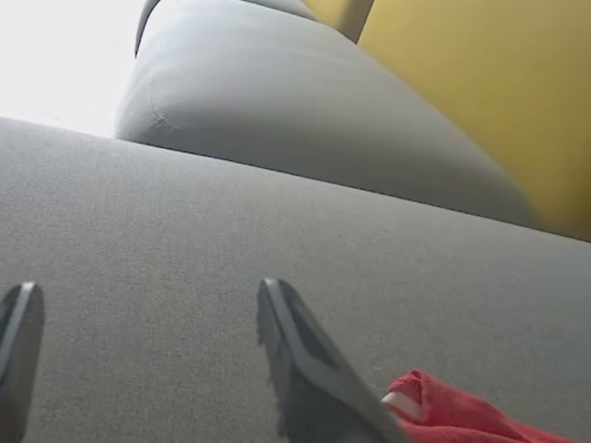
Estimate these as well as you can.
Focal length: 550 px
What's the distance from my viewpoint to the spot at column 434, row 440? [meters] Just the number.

0.24

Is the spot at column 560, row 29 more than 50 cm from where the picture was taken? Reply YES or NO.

YES

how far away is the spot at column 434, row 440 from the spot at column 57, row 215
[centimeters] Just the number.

25

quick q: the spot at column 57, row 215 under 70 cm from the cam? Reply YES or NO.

YES

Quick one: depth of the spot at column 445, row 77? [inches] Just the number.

48

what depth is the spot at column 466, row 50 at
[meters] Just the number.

1.18

